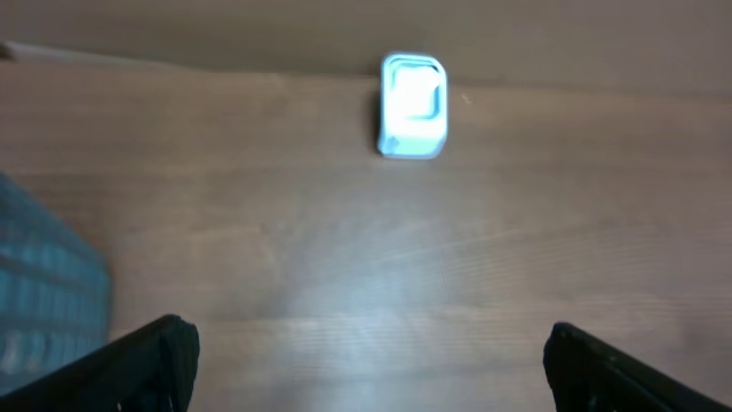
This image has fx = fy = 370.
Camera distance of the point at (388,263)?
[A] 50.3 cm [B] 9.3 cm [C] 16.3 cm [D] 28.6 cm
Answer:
[A] 50.3 cm
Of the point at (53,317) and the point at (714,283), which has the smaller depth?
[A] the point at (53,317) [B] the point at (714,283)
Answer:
[A] the point at (53,317)
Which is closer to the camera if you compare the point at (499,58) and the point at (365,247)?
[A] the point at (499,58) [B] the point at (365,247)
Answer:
[B] the point at (365,247)
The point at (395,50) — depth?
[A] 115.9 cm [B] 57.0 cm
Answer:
[B] 57.0 cm
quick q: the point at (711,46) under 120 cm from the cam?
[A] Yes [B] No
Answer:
[A] Yes
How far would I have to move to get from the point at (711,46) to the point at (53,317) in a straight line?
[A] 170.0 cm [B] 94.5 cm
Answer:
[B] 94.5 cm
